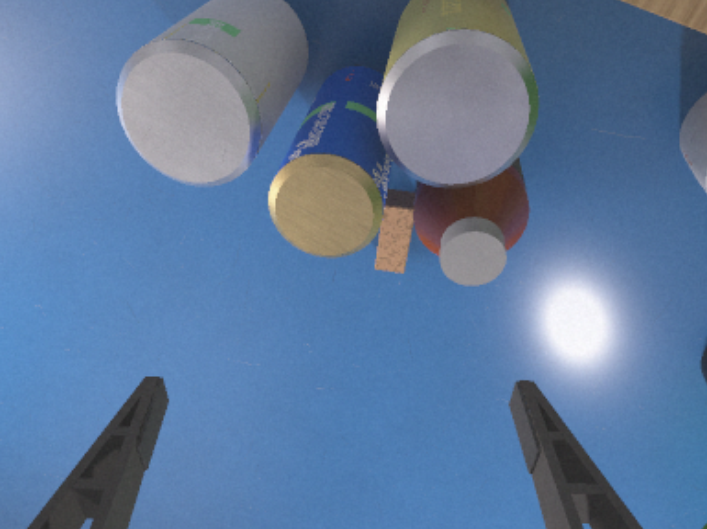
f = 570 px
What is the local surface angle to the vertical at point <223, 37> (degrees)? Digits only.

0

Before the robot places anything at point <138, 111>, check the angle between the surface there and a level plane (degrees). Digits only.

0

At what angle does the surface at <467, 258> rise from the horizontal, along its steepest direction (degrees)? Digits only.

0

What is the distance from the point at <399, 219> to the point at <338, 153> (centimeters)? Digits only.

13.8

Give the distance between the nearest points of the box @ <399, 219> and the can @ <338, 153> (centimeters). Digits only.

3.1

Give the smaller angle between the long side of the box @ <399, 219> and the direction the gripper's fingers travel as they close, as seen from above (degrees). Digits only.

86

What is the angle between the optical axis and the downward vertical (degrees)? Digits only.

35

